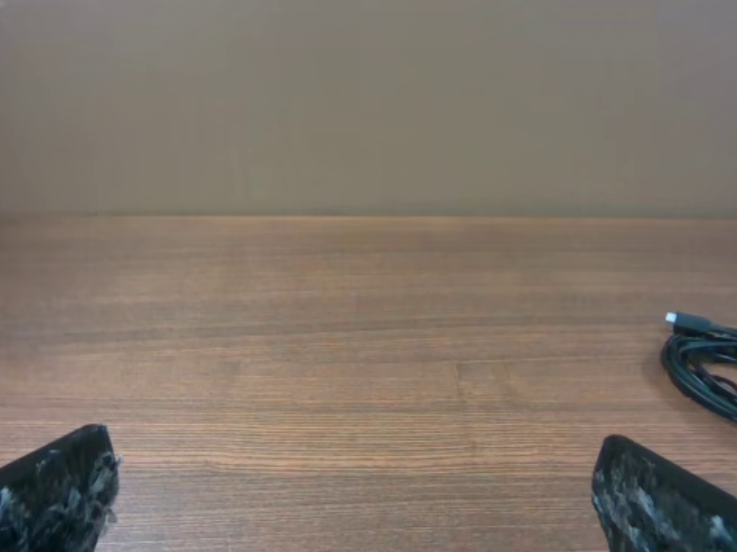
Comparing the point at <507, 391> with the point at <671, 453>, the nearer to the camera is the point at <671, 453>.
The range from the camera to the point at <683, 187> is 62.6cm.
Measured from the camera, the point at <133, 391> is 34.9cm away.
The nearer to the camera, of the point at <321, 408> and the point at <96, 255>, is the point at <321, 408>.
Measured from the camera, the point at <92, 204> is 62.4cm away.
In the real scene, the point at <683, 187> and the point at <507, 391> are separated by 44.4cm, point to point.
